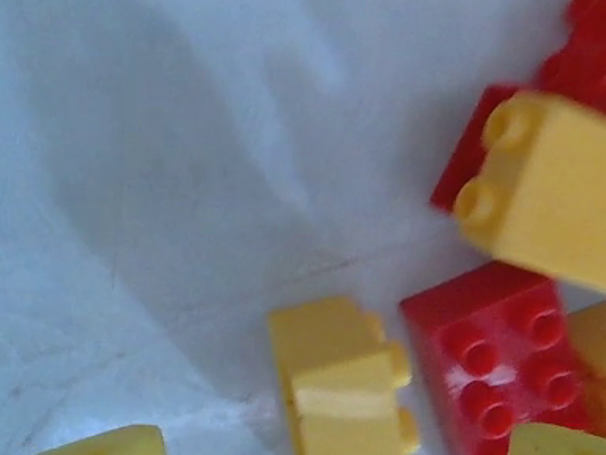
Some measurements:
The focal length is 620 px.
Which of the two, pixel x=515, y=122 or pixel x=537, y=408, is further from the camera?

pixel x=537, y=408

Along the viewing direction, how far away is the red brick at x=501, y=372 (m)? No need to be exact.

0.13 meters

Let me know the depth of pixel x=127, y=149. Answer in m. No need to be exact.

0.13 meters

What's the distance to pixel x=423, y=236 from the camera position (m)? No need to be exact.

0.15 meters

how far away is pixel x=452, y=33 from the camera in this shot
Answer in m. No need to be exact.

0.14 meters

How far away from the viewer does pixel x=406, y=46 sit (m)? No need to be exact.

0.13 meters

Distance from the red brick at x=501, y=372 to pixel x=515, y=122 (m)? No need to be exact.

0.06 meters

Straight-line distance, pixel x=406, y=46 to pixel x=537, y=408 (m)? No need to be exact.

0.09 meters

